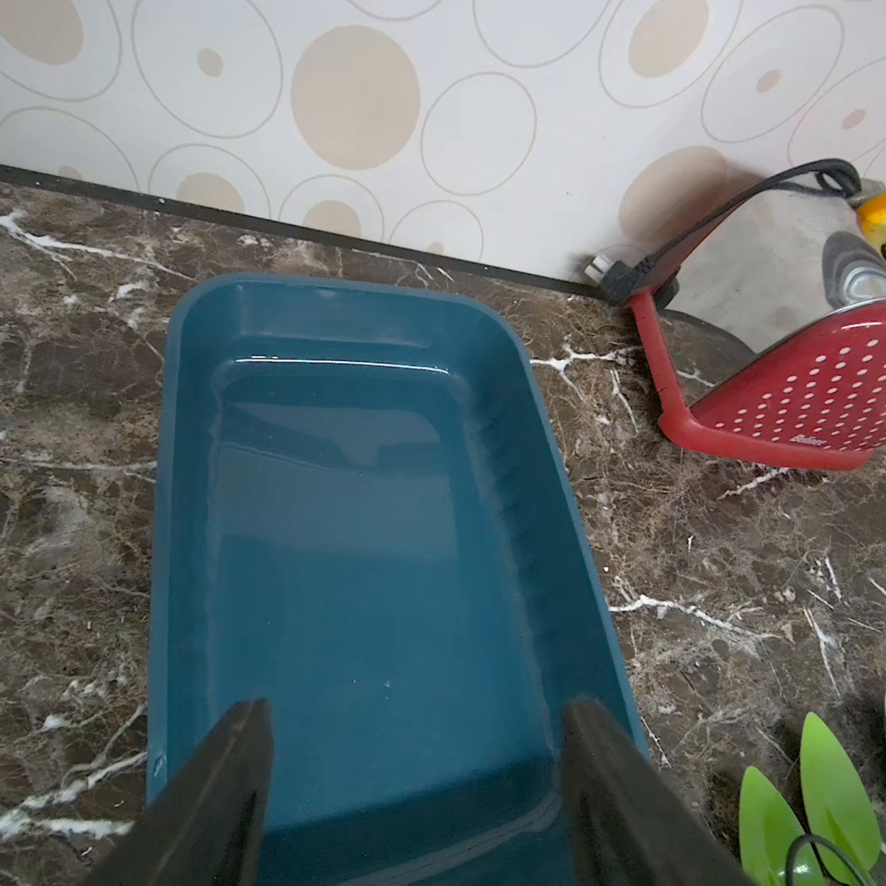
In this picture, the storage box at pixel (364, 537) is left of the gripper or right? Answer: left
